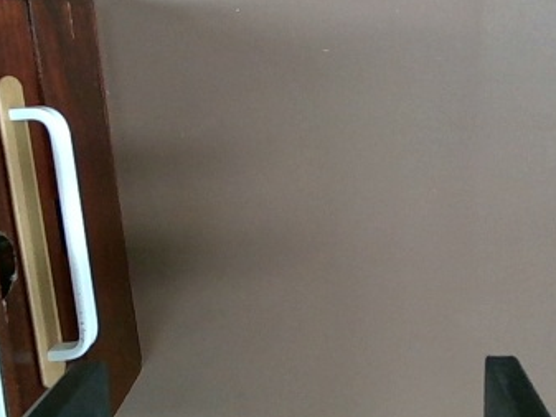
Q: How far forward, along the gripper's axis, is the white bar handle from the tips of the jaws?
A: Around 0.243 meters forward.
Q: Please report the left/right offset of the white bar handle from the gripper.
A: I'd say 0.169 meters left.
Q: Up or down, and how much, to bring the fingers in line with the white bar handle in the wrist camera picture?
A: 0.024 meters up in the tool frame.
